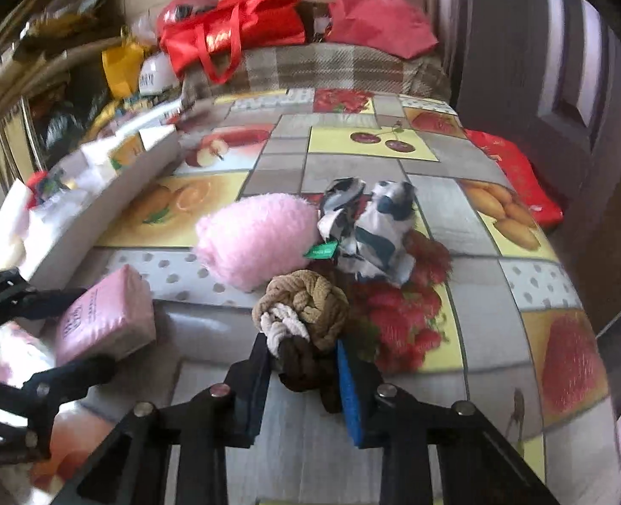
From the camera's viewpoint, the closer of the red packet @ (515,172) and the black-and-white cloth @ (370,232) is the black-and-white cloth.
Between the pink fluffy pouch @ (259,236) and the point at (328,158), the one that lies farther from the camera is the point at (328,158).
The range from the camera to the point at (355,247) is 0.139 m.
Given the point at (405,149) and the point at (269,373), the farther one from the lens is the point at (405,149).
Looking at the point at (86,316) and the point at (266,186), the one further back is the point at (266,186).
The point at (394,291) lies at roughly 0.154 m from the camera.
